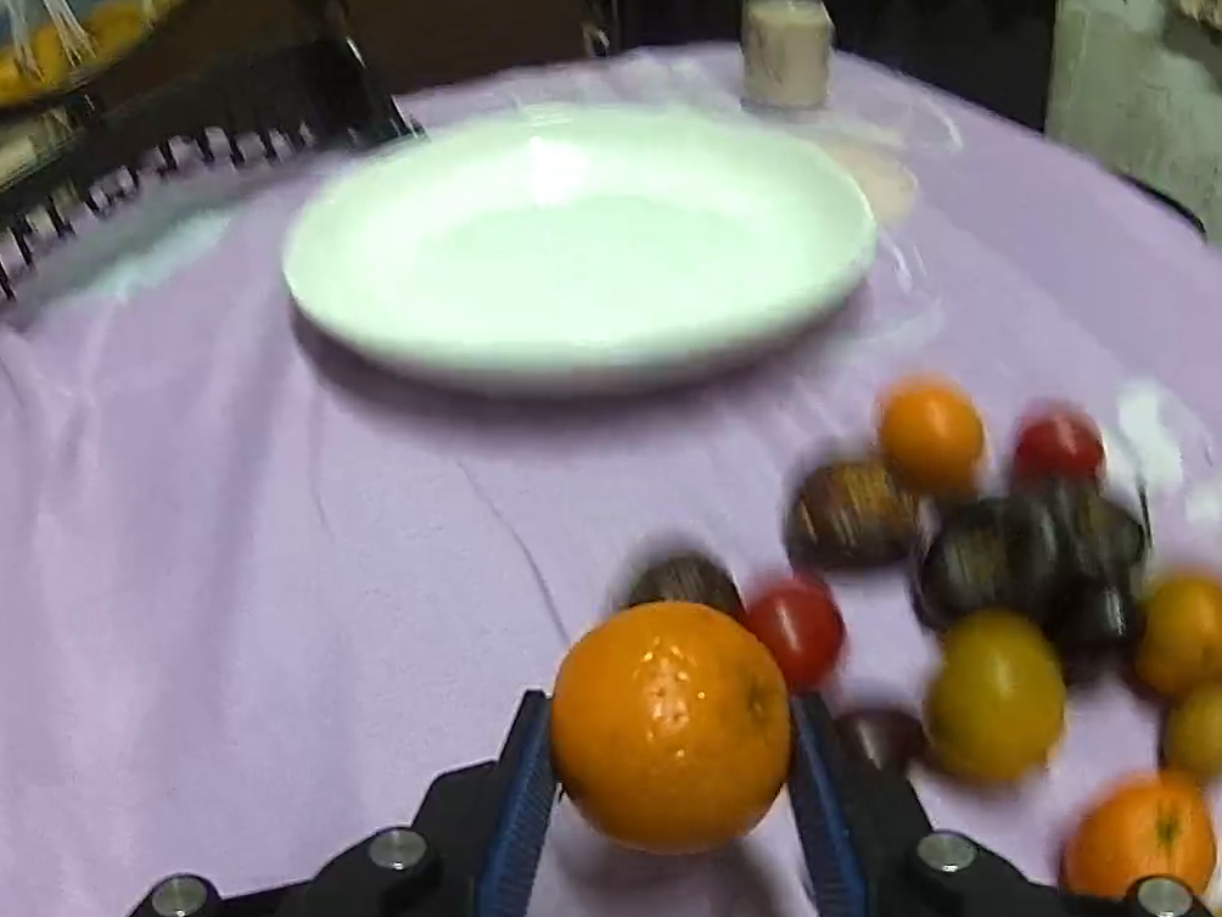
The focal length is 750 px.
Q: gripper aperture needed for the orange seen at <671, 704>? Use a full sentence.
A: The orange seen at <671, 704> measures 3.6 centimeters across.
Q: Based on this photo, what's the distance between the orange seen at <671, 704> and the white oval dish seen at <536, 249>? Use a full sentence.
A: In the real scene, the orange seen at <671, 704> and the white oval dish seen at <536, 249> are separated by 27.7 centimeters, point to point.
